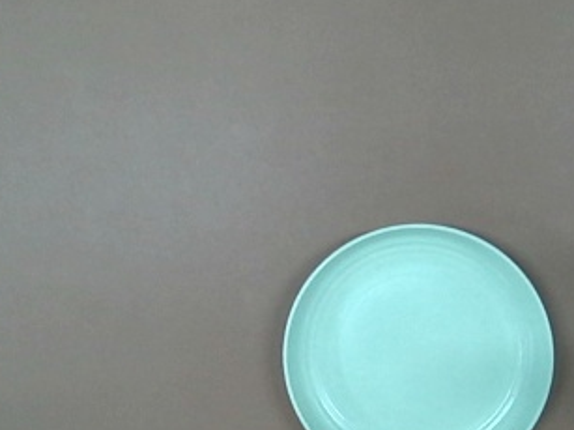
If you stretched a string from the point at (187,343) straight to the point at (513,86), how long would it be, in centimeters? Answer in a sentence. From the point at (187,343) to the point at (513,86) it is 31.9cm.
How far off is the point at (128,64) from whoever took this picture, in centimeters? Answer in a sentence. The range from the camera to the point at (128,64) is 58.3cm.
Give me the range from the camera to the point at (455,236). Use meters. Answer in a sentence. Measured from the camera, the point at (455,236) is 0.523m away.
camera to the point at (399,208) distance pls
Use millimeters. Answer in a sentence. The point at (399,208) has a depth from the camera of 553mm.
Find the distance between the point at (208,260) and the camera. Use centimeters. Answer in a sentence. In camera coordinates, the point at (208,260) has a depth of 57.5cm.
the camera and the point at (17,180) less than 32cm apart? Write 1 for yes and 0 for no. 0
